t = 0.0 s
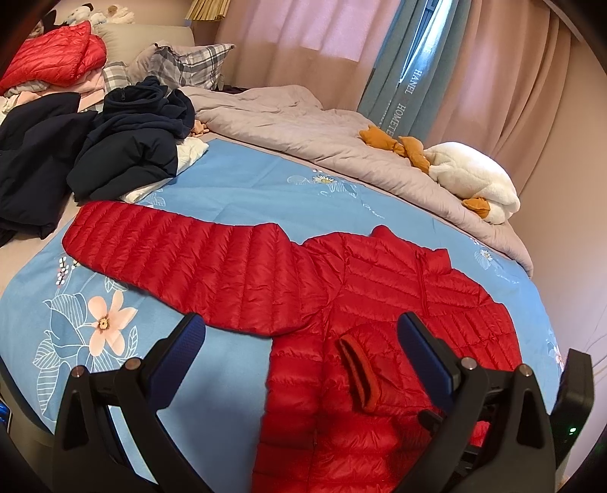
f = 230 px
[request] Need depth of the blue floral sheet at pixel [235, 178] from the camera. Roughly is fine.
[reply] about 20 inches
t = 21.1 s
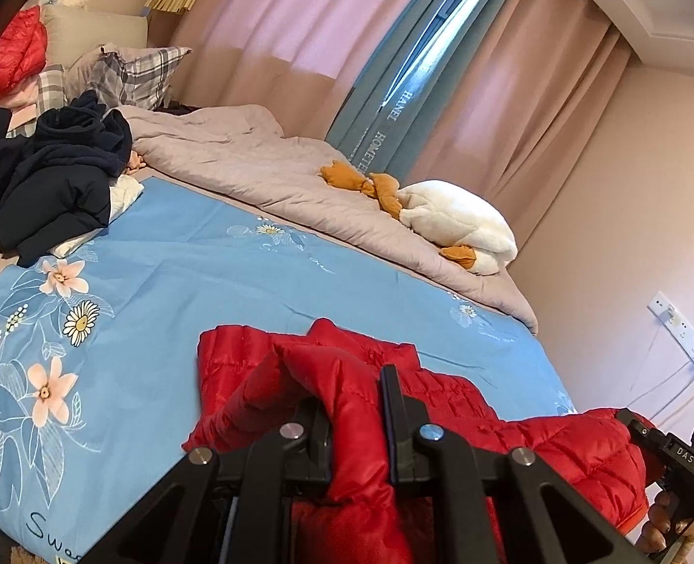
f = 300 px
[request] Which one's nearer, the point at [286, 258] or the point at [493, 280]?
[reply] the point at [286, 258]
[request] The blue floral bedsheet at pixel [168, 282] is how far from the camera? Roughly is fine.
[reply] about 17 inches
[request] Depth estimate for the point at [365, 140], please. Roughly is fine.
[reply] about 55 inches
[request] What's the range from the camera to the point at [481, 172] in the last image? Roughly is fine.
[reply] about 56 inches
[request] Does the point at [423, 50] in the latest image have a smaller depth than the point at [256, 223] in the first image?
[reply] no
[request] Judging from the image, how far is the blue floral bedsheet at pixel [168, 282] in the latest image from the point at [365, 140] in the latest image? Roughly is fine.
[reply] about 50 inches
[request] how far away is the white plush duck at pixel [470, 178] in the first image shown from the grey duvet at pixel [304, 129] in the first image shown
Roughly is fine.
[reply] about 26 inches
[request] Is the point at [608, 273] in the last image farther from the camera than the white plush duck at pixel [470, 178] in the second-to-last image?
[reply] yes
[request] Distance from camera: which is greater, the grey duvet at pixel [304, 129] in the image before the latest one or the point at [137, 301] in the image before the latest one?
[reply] the grey duvet at pixel [304, 129] in the image before the latest one
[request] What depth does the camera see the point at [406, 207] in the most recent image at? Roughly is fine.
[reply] about 39 inches
